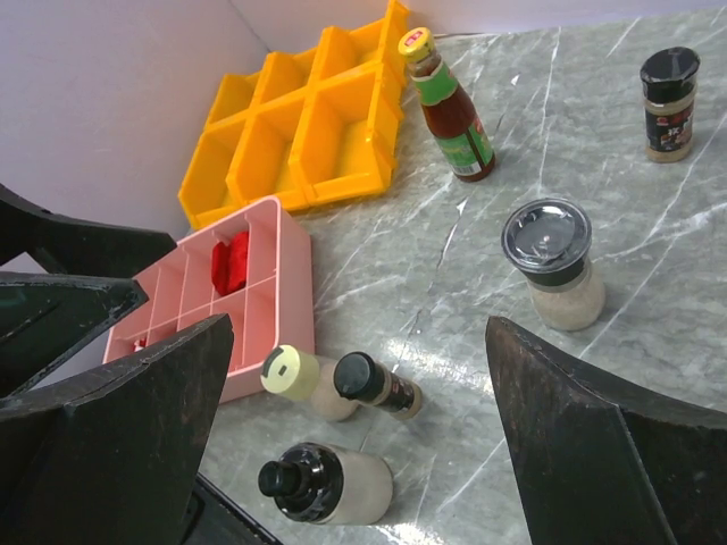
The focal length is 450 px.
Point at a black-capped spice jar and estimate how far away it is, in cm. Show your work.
Position in the image: (361, 379)
Opposite edges: (371, 404), (385, 368)
Span in the image = sqrt((385 - 371)^2 + (404 - 368)^2) = 39 px
Real span: about 3.3 cm
Depth = focal length * real span / span in the image = 450 * 3.3 / 39 = 38.1 cm
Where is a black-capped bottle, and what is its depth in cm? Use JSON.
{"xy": [319, 483], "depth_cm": 34.4}
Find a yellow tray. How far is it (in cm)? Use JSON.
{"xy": [299, 131], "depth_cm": 63.0}
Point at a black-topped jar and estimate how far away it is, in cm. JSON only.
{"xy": [546, 235], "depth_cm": 32.0}
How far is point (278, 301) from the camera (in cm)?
49.2
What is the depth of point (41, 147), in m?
0.65
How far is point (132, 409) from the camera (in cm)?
9.0
